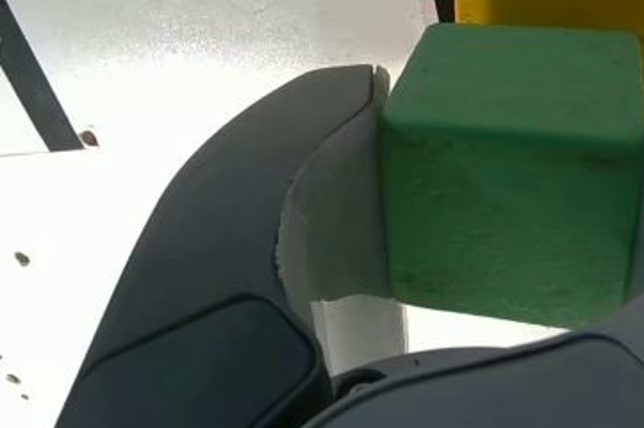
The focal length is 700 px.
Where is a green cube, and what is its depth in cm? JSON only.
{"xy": [512, 125], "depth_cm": 10.1}
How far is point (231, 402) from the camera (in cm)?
6.5
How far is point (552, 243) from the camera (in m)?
0.107
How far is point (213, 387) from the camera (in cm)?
6.6
